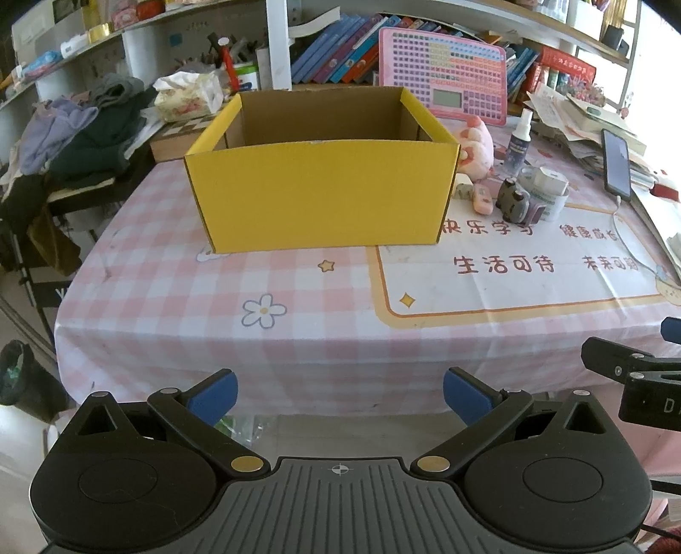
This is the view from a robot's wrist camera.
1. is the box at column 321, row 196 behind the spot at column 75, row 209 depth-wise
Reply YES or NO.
NO.
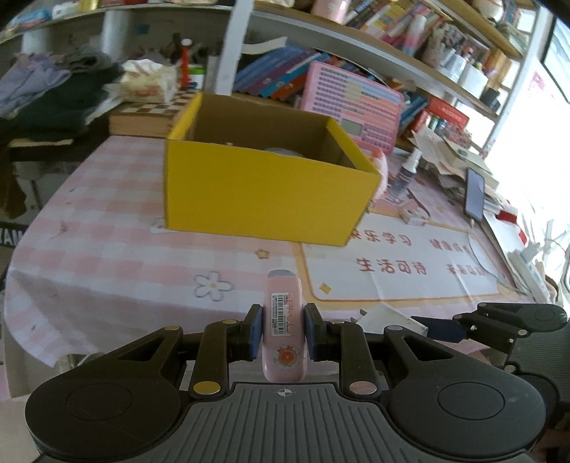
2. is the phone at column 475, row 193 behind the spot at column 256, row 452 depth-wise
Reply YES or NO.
YES.
